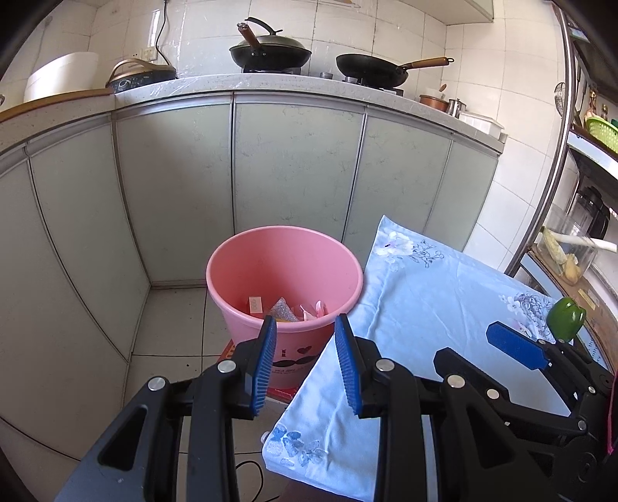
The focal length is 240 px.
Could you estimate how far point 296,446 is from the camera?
150 millimetres

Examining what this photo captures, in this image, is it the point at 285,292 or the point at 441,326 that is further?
the point at 285,292

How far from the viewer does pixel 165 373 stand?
0.605 metres

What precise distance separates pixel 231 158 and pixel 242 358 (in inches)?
26.25

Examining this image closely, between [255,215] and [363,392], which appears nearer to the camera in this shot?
[363,392]

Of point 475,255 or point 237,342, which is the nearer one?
point 237,342

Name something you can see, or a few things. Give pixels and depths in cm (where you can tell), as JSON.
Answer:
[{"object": "white wall tiles", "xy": [406, 34]}, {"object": "round pink plastic bucket", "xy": [284, 270], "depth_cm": 46.1}, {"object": "cabinet doors", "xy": [174, 185], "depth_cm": 62.4}]

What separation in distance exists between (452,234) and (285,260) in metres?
0.979

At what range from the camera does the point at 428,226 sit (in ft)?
3.171

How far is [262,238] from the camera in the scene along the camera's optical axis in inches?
16.45

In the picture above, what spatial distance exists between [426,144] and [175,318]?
112.8cm

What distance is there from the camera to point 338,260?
15.53 inches

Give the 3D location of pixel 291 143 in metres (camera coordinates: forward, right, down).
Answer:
(0.641, -0.046, -0.349)

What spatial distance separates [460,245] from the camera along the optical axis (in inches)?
43.81

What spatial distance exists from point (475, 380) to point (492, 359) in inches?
9.84

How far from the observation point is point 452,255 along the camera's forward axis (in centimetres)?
41.0

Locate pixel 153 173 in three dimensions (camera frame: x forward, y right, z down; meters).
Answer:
(0.577, -0.467, -0.271)

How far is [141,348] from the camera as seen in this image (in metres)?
0.644
